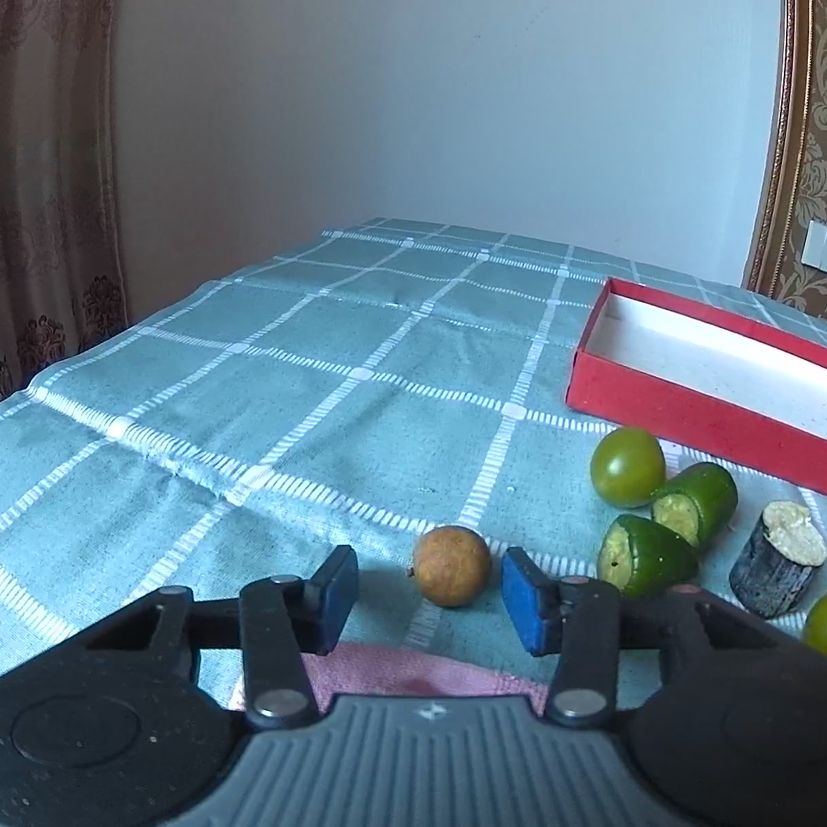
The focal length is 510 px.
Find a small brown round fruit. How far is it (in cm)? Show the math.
Position in the image: (452, 560)
Edges: (443, 606), (459, 526)
Apparent span = sqrt((459 - 443)**2 + (606 - 526)**2) = 82 px
True span ~ 2.6 cm
Distance from the camera = focal length * true span / apparent span = 510 * 2.6 / 82 = 16.2 cm
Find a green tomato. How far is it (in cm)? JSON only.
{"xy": [626, 461], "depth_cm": 19.5}
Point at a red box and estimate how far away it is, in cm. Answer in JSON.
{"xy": [713, 381], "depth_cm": 32.2}
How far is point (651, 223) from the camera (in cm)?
80.4
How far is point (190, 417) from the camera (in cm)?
23.7
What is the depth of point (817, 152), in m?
0.621
